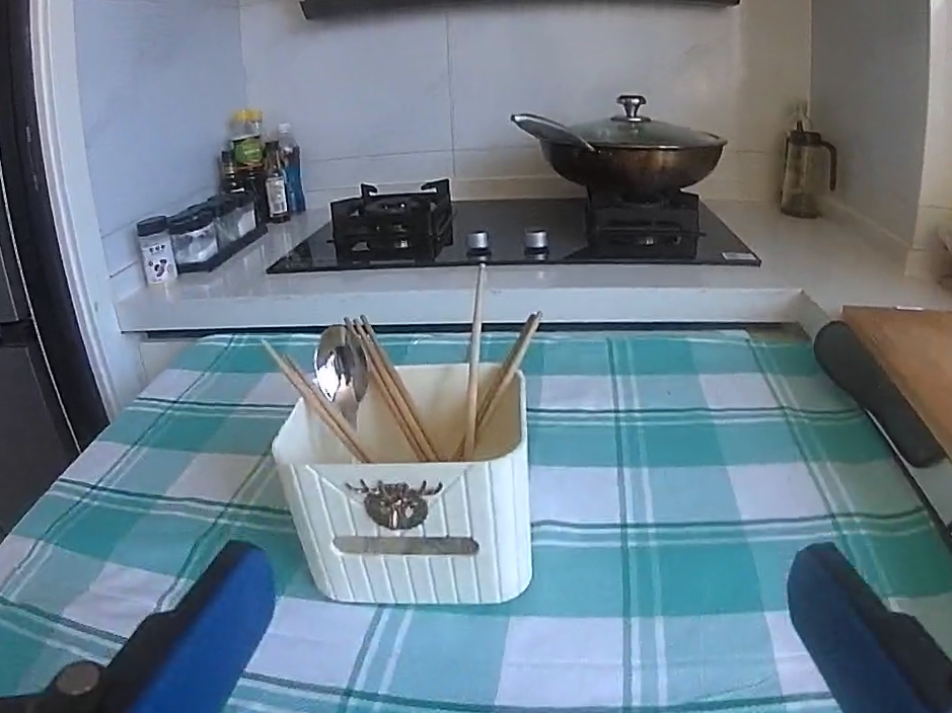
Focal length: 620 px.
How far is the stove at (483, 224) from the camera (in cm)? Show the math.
Actual span ≈ 70.9 cm
Endpoints: (323, 227), (722, 221)
Apparent span = √((722 − 323)² + (227 − 221)²) = 399 px
Depth = focal length × actual span ÷ apparent span = 620 × 70.9 ÷ 399 = 110.2 cm
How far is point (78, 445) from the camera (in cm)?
88.4
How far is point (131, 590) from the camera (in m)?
0.40
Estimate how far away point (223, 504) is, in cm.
50.6
